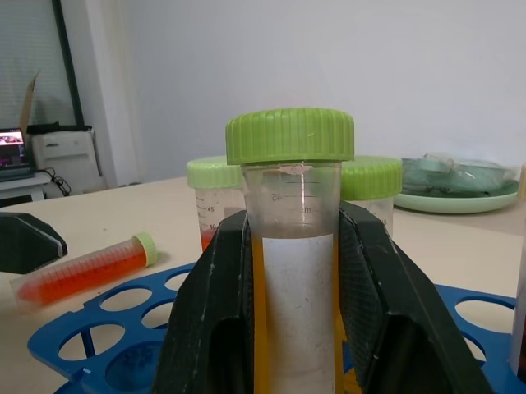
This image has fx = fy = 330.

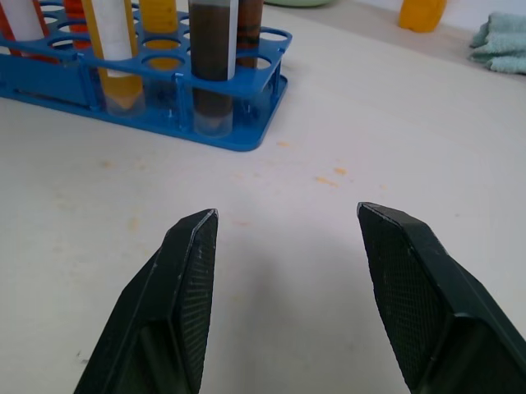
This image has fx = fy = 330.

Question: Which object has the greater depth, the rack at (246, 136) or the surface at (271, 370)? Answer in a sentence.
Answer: Between the rack at (246, 136) and the surface at (271, 370), the one lying at greater depth is the rack at (246, 136).

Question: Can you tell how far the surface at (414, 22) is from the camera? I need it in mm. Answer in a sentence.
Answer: The surface at (414, 22) is at a depth of 493 mm.

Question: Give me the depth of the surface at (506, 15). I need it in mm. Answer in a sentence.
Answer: Measured from the camera, the surface at (506, 15) is 413 mm away.

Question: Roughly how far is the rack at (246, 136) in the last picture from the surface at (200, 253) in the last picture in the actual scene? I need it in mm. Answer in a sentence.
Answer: The 3D distance between the rack at (246, 136) in the last picture and the surface at (200, 253) in the last picture comes to 169 mm.

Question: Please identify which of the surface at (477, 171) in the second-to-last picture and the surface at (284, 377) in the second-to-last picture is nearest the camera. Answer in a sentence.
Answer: Of the surface at (284, 377) in the second-to-last picture and the surface at (477, 171) in the second-to-last picture, the one nearer the lens is the surface at (284, 377) in the second-to-last picture.

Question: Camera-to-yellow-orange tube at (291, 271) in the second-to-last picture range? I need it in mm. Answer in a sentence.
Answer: Measured from the camera, the yellow-orange tube at (291, 271) in the second-to-last picture is 81 mm away.

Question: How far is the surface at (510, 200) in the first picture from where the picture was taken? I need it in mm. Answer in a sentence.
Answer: From the look of it, the surface at (510, 200) in the first picture is 411 mm from the camera.

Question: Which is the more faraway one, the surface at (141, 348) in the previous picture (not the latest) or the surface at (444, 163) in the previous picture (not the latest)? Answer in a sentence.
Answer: Between the surface at (141, 348) in the previous picture (not the latest) and the surface at (444, 163) in the previous picture (not the latest), the greater distance from the camera belongs to the surface at (444, 163) in the previous picture (not the latest).

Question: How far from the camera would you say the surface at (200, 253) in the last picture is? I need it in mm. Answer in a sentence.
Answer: The camera is separated from the surface at (200, 253) in the last picture by 78 mm.

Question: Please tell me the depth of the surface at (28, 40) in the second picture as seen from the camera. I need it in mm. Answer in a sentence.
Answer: From where the picture was taken, the surface at (28, 40) in the second picture is about 222 mm away.

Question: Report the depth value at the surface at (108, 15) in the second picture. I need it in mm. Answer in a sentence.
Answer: Along the camera's viewing axis, the surface at (108, 15) in the second picture is 196 mm out.

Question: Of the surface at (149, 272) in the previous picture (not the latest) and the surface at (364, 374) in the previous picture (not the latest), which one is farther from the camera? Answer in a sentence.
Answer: For the surface at (364, 374) in the previous picture (not the latest) versus the surface at (149, 272) in the previous picture (not the latest), the deeper object is the surface at (149, 272) in the previous picture (not the latest).

